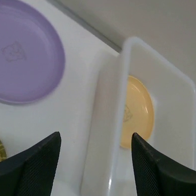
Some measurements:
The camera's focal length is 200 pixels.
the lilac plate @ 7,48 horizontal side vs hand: left
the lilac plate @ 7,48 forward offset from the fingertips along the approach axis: 9.7 in
